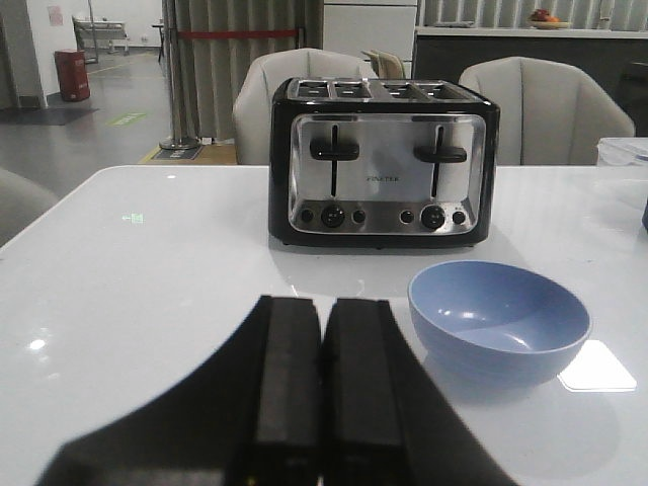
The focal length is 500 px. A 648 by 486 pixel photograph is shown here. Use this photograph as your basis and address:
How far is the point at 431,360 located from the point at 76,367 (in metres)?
0.28

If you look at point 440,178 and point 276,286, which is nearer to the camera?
point 276,286

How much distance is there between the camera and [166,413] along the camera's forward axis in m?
0.07

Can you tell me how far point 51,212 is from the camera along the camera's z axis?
27.09 inches

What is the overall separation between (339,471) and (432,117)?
49.4cm

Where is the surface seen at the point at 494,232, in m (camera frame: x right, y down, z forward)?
(0.223, 0.016, 0.656)

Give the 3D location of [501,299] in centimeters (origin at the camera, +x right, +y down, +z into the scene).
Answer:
(15.6, 7.0, 44.1)

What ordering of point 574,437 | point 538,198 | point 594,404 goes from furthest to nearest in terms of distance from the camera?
point 538,198
point 594,404
point 574,437

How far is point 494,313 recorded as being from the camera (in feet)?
1.45

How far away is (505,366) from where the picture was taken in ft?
1.09

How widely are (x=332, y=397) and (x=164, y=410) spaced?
26 mm

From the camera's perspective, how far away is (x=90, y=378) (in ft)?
1.23

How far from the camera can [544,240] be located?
0.64m

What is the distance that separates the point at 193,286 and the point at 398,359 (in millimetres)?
442

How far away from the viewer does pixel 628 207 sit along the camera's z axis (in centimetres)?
75.7

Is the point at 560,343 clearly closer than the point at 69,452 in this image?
No

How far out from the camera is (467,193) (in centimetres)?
56.9

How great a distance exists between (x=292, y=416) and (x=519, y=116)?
5.178 feet

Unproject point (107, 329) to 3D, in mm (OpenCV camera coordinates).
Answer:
(-188, 95, 434)

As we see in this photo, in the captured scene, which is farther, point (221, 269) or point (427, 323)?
point (221, 269)

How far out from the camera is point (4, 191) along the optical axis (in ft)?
2.16

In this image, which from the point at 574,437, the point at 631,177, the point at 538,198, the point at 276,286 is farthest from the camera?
the point at 631,177

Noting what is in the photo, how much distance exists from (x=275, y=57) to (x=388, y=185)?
1.18 m
